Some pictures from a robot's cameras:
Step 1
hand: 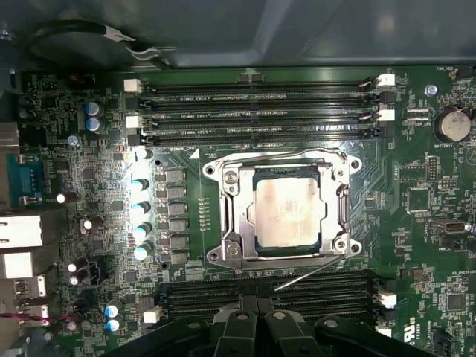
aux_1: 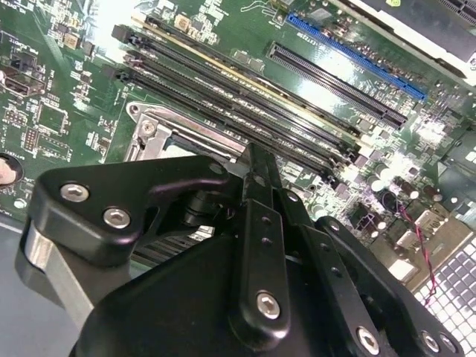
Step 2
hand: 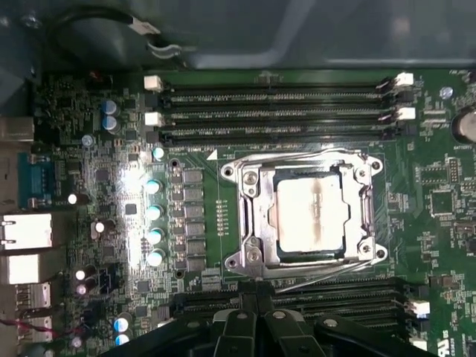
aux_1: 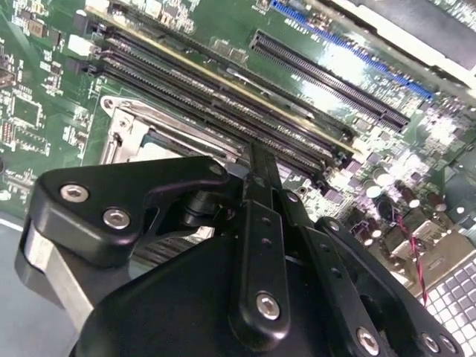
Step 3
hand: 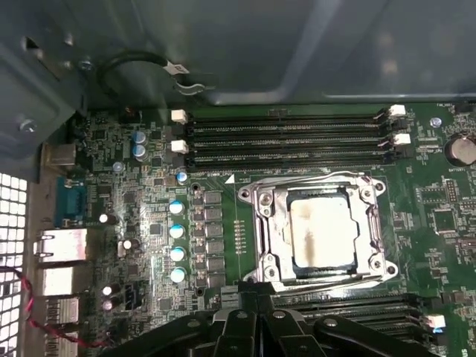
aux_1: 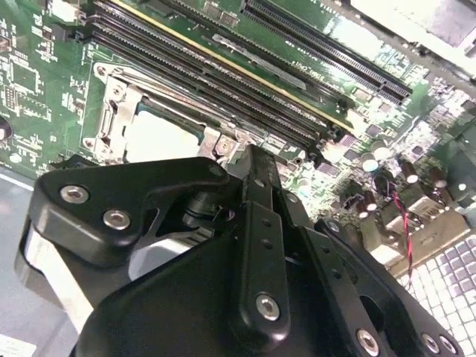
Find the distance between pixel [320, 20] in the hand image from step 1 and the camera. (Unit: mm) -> 130 mm
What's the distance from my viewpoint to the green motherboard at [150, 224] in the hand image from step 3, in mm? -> 191 mm
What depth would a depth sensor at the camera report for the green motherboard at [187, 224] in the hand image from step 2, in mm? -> 173 mm
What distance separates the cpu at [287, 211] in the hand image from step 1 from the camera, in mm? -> 186 mm
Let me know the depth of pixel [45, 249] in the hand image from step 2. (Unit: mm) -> 150 mm
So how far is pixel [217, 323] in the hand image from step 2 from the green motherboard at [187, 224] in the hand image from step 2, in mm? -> 72 mm
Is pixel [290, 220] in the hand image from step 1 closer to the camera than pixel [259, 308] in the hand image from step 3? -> nope
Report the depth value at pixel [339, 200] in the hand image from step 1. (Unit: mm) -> 190 mm
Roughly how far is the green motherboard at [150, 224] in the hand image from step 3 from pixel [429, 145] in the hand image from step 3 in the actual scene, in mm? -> 209 mm
